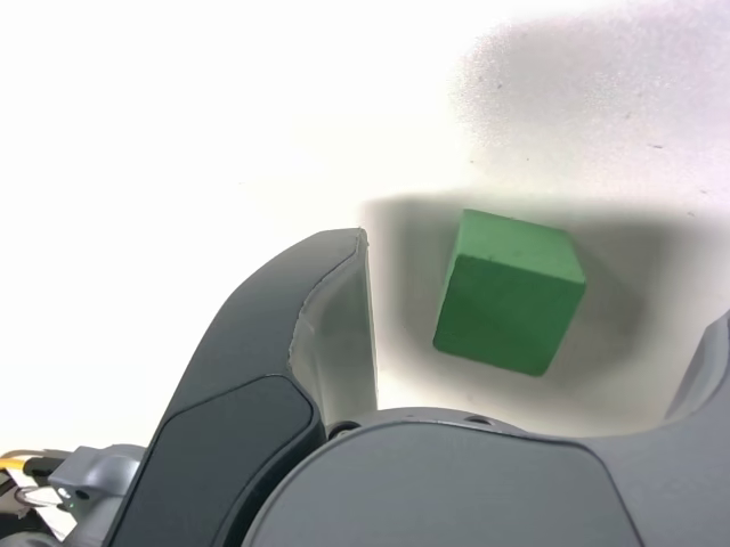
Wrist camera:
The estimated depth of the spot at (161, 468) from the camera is 0.065 m.
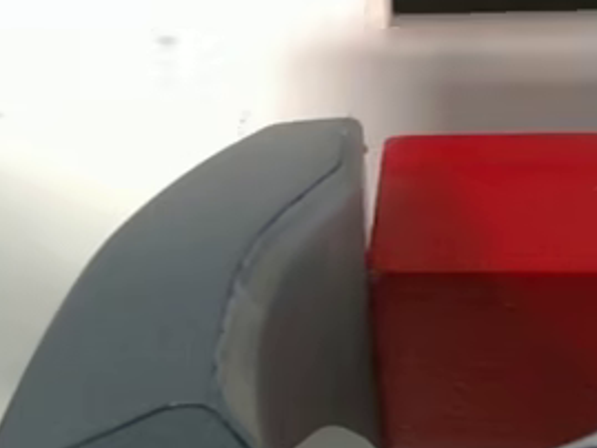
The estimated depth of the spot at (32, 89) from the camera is 0.215 m.
